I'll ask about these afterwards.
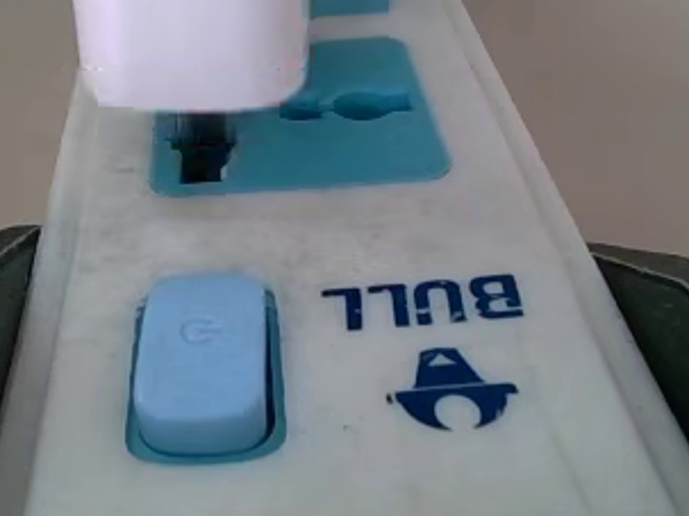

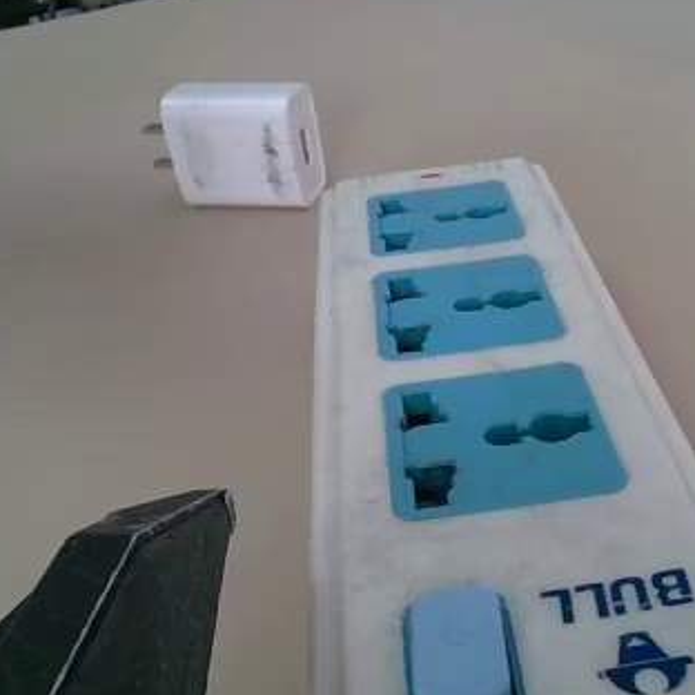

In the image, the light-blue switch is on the right.
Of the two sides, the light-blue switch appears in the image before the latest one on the left.
